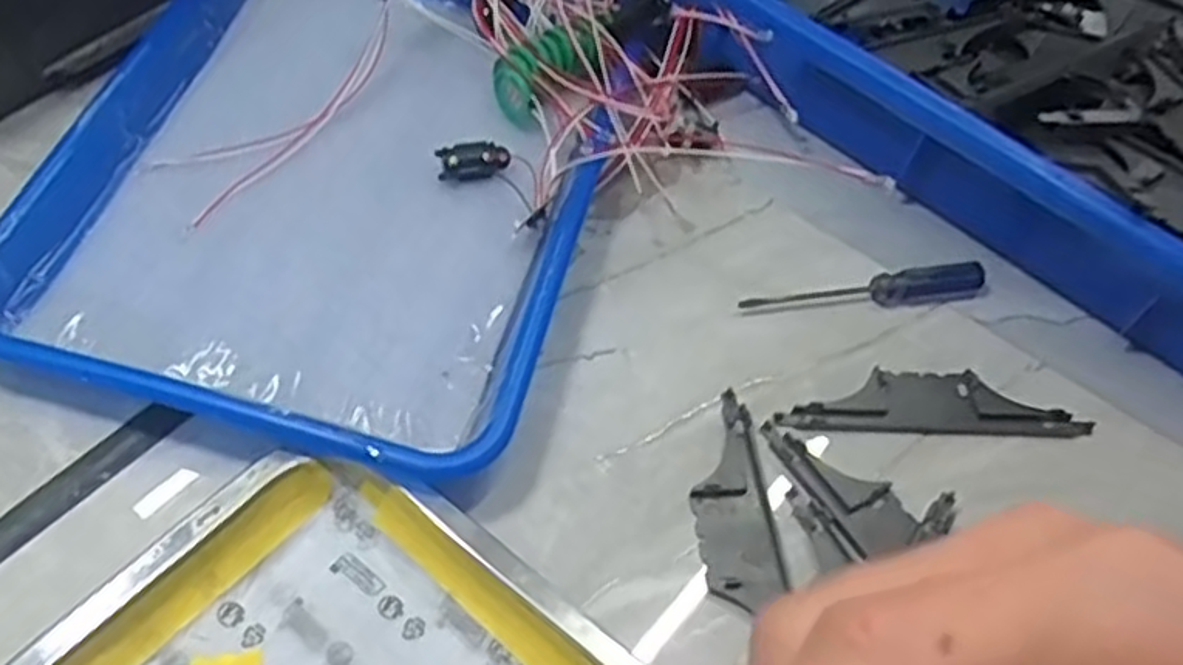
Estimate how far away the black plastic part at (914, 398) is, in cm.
41.4
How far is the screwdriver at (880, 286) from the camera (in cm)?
44.1
